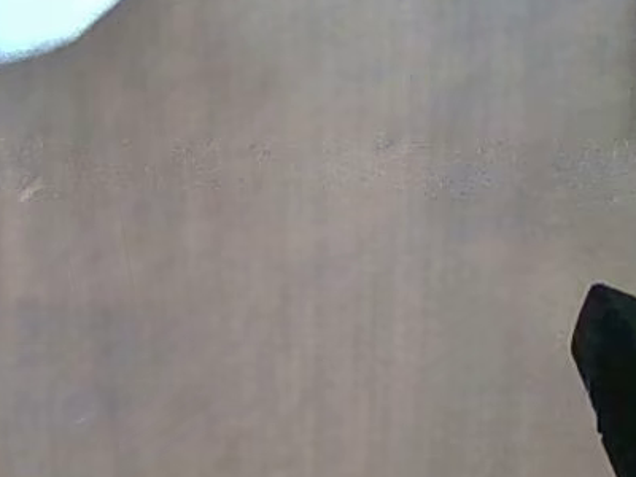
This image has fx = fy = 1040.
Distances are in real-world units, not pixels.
Please give distance of the spot at pixel (x=411, y=301) from the spot at pixel (x=329, y=349).
2.8 cm or so.

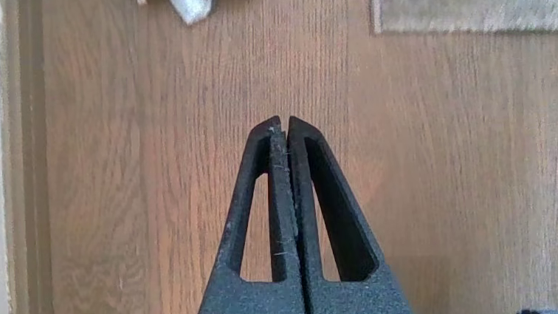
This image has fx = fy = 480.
Please give distance of the spot at pixel (x=168, y=125) from the spot at pixel (x=215, y=190).
9.9 cm or so.

